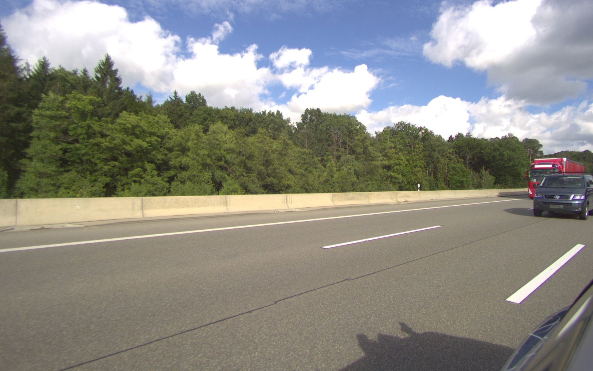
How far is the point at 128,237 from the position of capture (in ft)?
25.7

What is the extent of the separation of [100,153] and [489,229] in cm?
3541

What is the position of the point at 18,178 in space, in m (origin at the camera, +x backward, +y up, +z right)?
(-31.62, 0.38, -28.26)

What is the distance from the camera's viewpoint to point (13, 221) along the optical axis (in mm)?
9128

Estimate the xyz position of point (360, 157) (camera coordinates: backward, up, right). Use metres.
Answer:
(-64.25, 4.86, 14.25)

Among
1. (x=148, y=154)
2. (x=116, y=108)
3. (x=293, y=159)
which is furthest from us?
(x=293, y=159)

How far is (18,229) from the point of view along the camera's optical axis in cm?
886

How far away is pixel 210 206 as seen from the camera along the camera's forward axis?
1325 centimetres

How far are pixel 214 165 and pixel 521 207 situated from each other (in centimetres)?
3384

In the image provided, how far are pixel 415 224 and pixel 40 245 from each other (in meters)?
10.6

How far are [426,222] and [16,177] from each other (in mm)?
37315

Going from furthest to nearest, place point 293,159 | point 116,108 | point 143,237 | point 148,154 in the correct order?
1. point 293,159
2. point 116,108
3. point 148,154
4. point 143,237

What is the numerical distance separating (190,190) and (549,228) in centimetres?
3079

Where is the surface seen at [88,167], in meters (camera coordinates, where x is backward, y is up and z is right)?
(-33.80, 1.56, -22.47)

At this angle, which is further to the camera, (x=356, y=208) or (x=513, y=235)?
(x=356, y=208)

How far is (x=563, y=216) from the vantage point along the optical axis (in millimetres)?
13891

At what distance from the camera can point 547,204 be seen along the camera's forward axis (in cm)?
1385

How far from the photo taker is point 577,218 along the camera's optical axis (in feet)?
43.5

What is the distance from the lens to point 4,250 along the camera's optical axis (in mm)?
6297

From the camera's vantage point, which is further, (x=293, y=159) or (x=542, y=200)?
(x=293, y=159)

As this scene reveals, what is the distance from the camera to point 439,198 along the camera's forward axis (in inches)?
1030

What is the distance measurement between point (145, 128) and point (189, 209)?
3078cm

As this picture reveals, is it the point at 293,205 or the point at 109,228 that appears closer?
the point at 109,228
